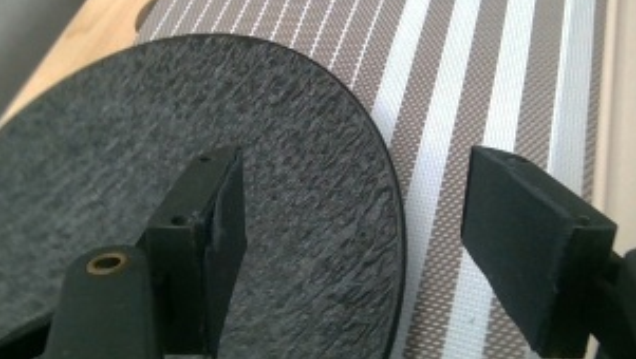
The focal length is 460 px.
Query: How far from the camera would you say the round black textured plate at pixel column 70, row 165 is? No need to be exact.
Result: Measured from the camera, the round black textured plate at pixel column 70, row 165 is 20 cm away.
Query: How far is the point at column 140, row 275 from where the picture was taken? No need to be exact.
Result: The estimated depth of the point at column 140, row 275 from the camera is 7 cm.
Query: How far does the striped mat at pixel column 495, row 49 lie from the point of view of this shot? No need to be exact.
Result: The striped mat at pixel column 495, row 49 is at a depth of 19 cm.
Query: Work out how far the point at column 383, row 292 is from the camera's viewpoint. No need to be exact.
Result: The scene depth at the point at column 383, row 292 is 13 cm.
Query: Please report the distance between the lens and the point at column 406, row 70. No need to be exact.
Result: From the lens, the point at column 406, row 70 is about 20 cm away.
Query: Which sits further from the lens, the point at column 15, row 281 or the point at column 49, row 15?
Result: In this photo, of the point at column 49, row 15 and the point at column 15, row 281, the more distant one is the point at column 49, row 15.
Query: Tell me how far it is between the striped mat at pixel column 495, row 49 and the round black textured plate at pixel column 70, row 165. No need to be exact.
Result: The segment joining the striped mat at pixel column 495, row 49 and the round black textured plate at pixel column 70, row 165 has a length of 19 cm.
